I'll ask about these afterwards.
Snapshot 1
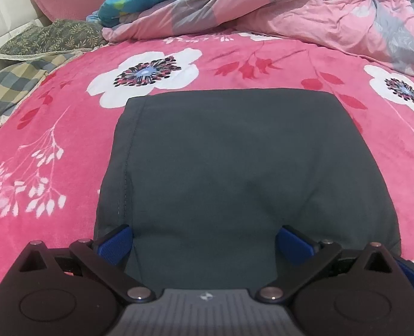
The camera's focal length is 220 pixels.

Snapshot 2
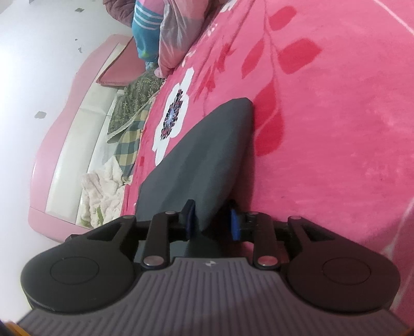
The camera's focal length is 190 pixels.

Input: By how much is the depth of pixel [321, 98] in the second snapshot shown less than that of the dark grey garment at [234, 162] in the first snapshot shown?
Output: 0.053 m
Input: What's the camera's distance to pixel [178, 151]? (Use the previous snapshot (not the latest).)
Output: around 0.179 m
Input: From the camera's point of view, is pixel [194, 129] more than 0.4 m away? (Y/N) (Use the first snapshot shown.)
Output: N
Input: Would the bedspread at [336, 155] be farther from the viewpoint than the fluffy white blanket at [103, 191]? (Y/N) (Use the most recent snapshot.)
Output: N
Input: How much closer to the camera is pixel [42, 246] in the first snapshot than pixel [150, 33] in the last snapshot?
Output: 0.517 m
